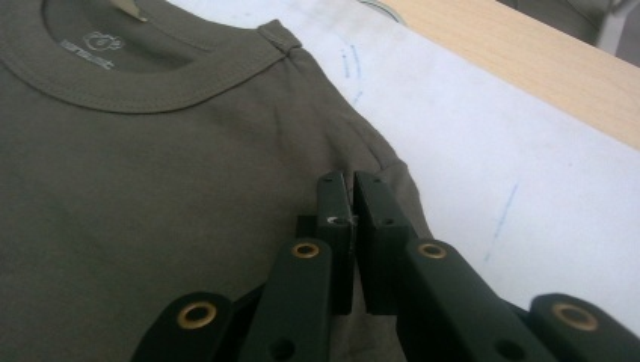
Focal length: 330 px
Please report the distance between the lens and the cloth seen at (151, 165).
About 116 millimetres.

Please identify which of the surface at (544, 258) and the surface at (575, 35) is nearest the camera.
The surface at (544, 258).

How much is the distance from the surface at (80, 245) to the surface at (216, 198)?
About 43 millimetres.

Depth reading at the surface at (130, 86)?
About 130 millimetres.

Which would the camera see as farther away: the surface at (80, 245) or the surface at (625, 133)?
The surface at (625, 133).

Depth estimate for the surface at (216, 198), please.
About 112 millimetres.

